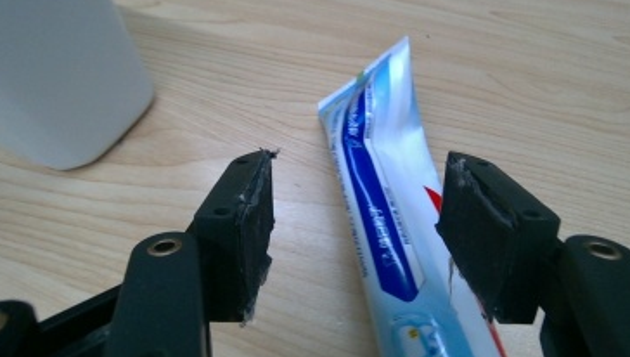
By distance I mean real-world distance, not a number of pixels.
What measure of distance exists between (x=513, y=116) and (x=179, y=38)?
20.6 cm

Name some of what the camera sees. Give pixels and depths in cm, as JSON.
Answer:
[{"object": "tube", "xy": [379, 134], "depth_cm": 15.5}, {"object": "box", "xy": [38, 56], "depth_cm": 14.5}]

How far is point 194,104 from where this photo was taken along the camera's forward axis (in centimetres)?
20.9

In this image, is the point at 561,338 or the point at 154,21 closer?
the point at 561,338

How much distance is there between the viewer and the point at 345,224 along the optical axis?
168 millimetres

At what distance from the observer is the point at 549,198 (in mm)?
171

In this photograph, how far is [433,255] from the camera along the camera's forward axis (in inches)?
4.75

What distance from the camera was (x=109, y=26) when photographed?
0.167 metres

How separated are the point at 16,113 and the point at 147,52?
98 mm

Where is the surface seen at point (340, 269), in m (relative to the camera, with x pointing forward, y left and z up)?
(0.157, -0.011, -0.038)

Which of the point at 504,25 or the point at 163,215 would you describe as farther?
the point at 504,25

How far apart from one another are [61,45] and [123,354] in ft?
0.485

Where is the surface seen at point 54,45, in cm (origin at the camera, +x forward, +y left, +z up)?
(14.8, 10.2, 5.2)

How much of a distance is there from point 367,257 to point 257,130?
98 mm

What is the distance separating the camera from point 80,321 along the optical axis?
0.208 feet

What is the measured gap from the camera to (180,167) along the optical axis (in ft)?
0.617

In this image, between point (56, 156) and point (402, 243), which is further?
point (56, 156)

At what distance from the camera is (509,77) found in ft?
0.698
